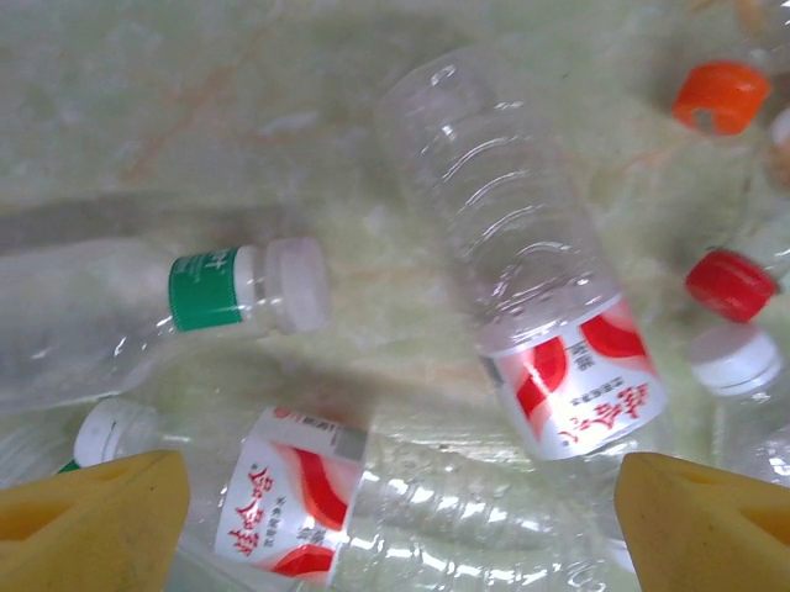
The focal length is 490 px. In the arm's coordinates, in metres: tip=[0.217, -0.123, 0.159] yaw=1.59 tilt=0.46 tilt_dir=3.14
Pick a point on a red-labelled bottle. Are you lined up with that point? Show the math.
Red-labelled bottle: pixel (290, 500)
Going straight down, the gripper lands at: (399, 339)
Error right in the image: about -0.042 m
Error up in the image: about -0.054 m
Image right, in the arm's axes = (cos(yaw), sin(yaw)) = (cos(1.59), sin(1.59)) = (-0.019, 1.000)
Image up, in the arm's axes = (-sin(yaw), cos(yaw)) = (-1.000, -0.019)
Move = error right * image right + error up * image up = -0.042 * (-0.019, 1.000) + (-0.054) * (-1.000, -0.019) = (0.055, -0.041) m
New position = tip + move = (0.217, -0.123) + (0.055, -0.041) = (0.272, -0.164) m
Length of the move = sqrt(0.055^2 + (-0.041)^2) = 0.069 m
Lined up (within 0.02 m)? 0.069 >= 0.02, so no
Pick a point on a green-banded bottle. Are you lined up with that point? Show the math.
Green-banded bottle: pixel (198, 290)
Going straight down, the gripper lands at: (399, 339)
Error right in the image: about -0.080 m
Error up in the image: about 0.026 m
Image right, in the arm's axes = (cos(yaw), sin(yaw)) = (cos(1.59), sin(1.59)) = (-0.019, 1.000)
Image up, in the arm's axes = (-sin(yaw), cos(yaw)) = (-1.000, -0.019)
Move = error right * image right + error up * image up = -0.080 * (-0.019, 1.000) + 0.026 * (-1.000, -0.019) = (-0.024, -0.080) m
New position = tip + move = (0.217, -0.123) + (-0.024, -0.080) = (0.193, -0.203) m
Length of the move = sqrt((-0.024)^2 + (-0.080)^2) = 0.084 m
Lined up (within 0.02 m)? 0.084 >= 0.02, so no
